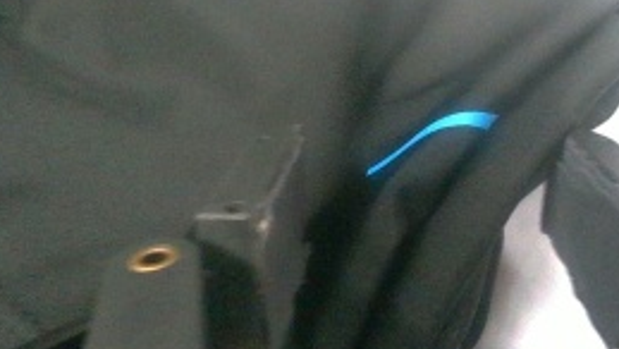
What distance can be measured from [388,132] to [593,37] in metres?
0.045

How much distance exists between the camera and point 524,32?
0.099 meters

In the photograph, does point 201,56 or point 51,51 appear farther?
point 51,51

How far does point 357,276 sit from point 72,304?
2.56 inches

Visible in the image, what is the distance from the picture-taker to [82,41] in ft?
0.580

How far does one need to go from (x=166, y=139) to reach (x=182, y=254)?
81mm

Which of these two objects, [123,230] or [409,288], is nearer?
[409,288]

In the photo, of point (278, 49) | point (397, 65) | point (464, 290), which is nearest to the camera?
point (464, 290)

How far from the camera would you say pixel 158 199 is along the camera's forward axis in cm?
13.3

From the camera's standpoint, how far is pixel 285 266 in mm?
85

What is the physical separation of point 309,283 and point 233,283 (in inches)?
1.16

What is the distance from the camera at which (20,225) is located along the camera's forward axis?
0.142 m

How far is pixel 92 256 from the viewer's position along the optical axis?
0.426ft

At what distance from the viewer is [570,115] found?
89 millimetres

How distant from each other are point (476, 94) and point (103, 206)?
0.096 m

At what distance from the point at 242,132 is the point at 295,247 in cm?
5.1

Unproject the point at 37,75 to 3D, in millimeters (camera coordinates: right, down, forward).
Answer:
(-88, -33, 179)

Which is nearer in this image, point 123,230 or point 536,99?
point 536,99

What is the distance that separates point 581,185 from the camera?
0.077 meters

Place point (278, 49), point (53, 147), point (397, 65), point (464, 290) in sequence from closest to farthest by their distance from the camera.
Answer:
1. point (464, 290)
2. point (397, 65)
3. point (278, 49)
4. point (53, 147)

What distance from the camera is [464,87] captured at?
0.101 metres

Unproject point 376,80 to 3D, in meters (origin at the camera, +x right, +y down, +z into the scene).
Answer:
(0.015, -0.021, 0.116)

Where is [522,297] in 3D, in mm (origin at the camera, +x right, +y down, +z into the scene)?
(47, 27, 111)
